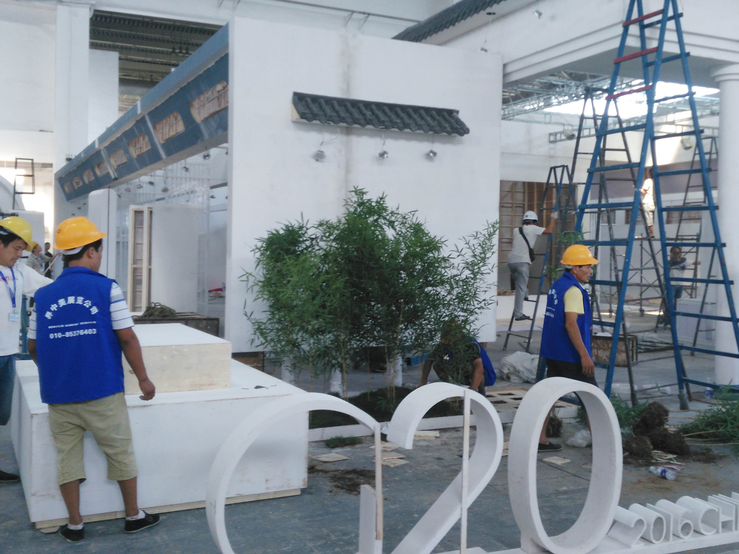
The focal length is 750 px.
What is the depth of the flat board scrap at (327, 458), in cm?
577.0
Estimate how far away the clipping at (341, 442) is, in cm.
621.5
